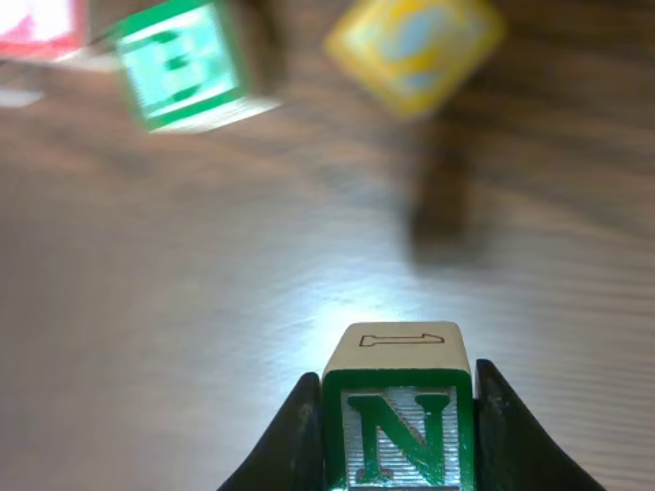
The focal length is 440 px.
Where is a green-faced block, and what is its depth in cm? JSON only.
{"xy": [180, 53], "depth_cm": 11.9}
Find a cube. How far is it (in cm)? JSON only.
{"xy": [396, 379], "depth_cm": 8.5}
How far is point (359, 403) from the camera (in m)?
0.086
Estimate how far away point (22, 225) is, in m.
0.173
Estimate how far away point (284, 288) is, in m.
0.166
